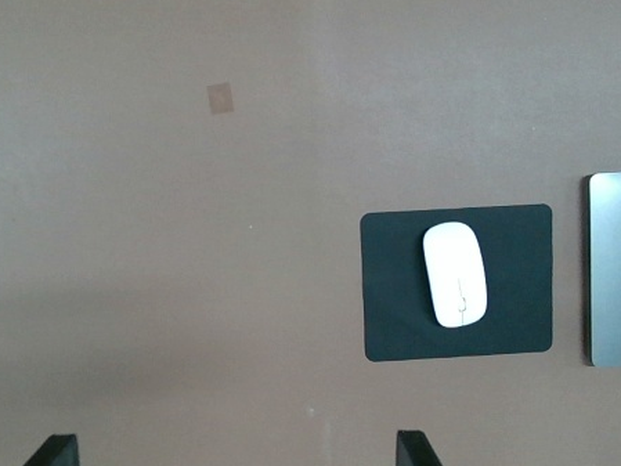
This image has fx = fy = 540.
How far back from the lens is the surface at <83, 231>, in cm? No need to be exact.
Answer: 55 centimetres.
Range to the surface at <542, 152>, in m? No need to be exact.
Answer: 0.59 metres.
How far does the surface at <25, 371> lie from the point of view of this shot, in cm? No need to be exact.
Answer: 56 centimetres.
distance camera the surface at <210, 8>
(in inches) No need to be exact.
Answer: 21 inches.
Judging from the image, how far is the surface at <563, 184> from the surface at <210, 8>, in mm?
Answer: 416 millimetres.
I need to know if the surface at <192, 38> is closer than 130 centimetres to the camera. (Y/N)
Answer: Y.
